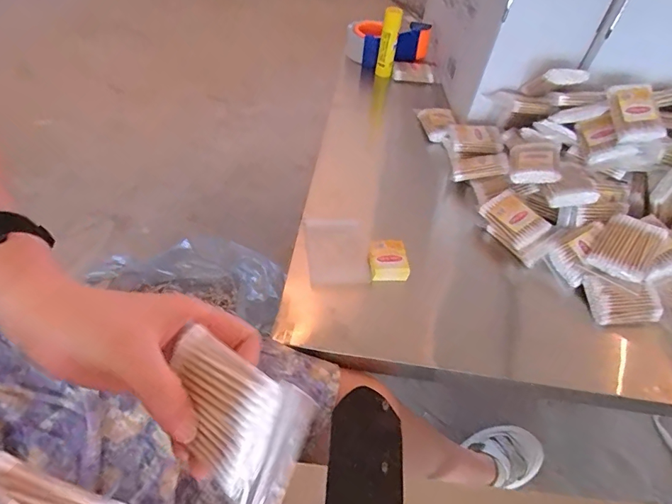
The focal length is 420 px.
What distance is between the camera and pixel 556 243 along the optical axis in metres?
0.504

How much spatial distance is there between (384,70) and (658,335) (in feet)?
1.953

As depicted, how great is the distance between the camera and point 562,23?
571mm

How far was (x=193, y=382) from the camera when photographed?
0.224 metres

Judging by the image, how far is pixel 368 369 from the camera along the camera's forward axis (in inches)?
16.82

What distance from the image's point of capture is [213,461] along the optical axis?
0.685 ft

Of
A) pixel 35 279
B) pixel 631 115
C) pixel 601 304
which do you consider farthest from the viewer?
pixel 631 115

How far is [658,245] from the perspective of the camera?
0.479 metres

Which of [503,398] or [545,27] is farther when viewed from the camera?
[503,398]

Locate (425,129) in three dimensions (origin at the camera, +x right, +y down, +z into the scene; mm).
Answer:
(143, -196, 672)

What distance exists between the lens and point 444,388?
93.3cm

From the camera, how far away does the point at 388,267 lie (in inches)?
18.43

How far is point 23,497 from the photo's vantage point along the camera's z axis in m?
0.165

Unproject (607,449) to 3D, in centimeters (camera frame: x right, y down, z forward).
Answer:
(60.0, 43.6, 93.3)

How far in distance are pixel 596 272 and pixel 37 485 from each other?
1.730 feet

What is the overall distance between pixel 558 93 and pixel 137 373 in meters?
0.591

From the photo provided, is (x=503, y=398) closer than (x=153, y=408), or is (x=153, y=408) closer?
(x=153, y=408)

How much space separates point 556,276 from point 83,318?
0.488 metres

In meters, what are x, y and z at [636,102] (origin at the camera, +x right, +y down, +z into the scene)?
(0.369, -0.184, 0.519)

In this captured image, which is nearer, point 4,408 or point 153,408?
point 153,408

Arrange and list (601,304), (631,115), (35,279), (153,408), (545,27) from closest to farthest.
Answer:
(153,408) → (35,279) → (601,304) → (631,115) → (545,27)

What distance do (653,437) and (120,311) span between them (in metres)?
1.097

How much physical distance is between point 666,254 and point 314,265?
396mm
